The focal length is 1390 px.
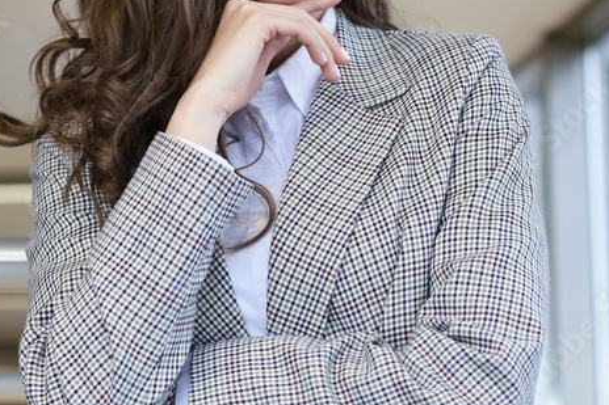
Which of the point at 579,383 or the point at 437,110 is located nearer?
the point at 437,110

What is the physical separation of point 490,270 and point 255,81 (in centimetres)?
27

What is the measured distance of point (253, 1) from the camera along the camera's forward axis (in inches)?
50.2

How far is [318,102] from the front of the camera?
1.28m

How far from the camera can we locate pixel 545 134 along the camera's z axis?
576cm

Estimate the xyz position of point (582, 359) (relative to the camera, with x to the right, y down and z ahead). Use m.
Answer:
(1.08, 0.61, 5.51)

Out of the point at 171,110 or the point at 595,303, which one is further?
the point at 595,303

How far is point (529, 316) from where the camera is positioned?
3.71 feet

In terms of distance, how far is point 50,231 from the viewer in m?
1.27

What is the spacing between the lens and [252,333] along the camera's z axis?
1196mm

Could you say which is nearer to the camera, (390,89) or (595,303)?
(390,89)

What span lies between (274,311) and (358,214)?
4.3 inches

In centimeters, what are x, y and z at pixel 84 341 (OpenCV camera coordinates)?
(-17, 11, 110)

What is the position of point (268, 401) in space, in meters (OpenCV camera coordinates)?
(-0.03, 0.16, 1.10)

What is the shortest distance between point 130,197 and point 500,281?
31cm

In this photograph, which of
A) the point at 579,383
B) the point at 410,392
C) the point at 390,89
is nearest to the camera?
the point at 410,392

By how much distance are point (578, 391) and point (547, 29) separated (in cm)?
144

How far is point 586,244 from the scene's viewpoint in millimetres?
5646

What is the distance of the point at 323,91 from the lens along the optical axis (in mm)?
1301

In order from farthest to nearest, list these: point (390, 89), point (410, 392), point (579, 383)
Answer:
point (579, 383)
point (390, 89)
point (410, 392)

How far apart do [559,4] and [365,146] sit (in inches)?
168

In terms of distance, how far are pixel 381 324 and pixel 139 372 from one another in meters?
0.21

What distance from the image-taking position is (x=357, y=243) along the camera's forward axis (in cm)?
118
